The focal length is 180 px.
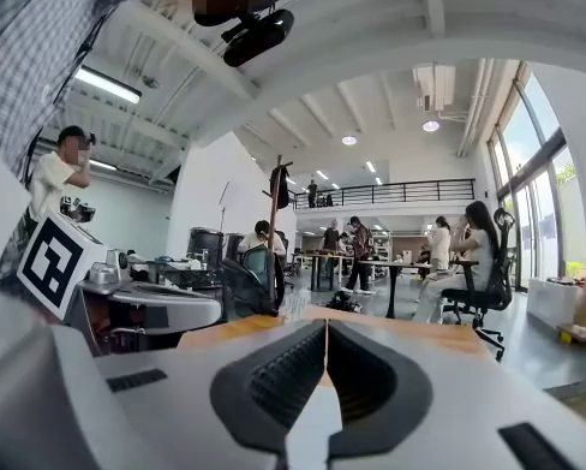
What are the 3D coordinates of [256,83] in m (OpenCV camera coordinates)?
(-0.481, -1.704, 1.715)

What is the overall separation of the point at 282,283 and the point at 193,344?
0.610m

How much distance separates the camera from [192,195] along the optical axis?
2998 millimetres

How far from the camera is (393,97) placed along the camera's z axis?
13.005 feet

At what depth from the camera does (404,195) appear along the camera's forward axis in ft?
17.671

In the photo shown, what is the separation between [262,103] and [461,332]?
2.494m

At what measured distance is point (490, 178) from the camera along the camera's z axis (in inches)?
117.55

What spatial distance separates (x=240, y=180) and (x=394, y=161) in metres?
5.147

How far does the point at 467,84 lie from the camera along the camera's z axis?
2.279 m

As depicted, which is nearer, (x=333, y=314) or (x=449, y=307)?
(x=333, y=314)

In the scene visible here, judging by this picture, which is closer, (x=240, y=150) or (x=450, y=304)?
(x=450, y=304)

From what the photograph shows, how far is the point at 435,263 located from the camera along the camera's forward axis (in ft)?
7.729

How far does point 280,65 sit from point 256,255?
1.884 meters

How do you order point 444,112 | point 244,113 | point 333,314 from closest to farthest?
point 333,314 → point 244,113 → point 444,112

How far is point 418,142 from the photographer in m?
4.846

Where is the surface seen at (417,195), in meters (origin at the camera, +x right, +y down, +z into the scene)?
(4.153, -1.350, 5.131)

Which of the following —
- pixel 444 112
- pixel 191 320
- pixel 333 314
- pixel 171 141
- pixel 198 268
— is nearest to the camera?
pixel 191 320

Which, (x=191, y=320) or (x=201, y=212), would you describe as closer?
(x=191, y=320)

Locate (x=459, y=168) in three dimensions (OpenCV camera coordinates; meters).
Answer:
(5.339, -2.188, 4.185)

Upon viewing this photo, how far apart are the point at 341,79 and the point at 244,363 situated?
6.428 ft

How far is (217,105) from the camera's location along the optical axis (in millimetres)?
2107

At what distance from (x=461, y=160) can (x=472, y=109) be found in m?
2.084

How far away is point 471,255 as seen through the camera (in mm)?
1014
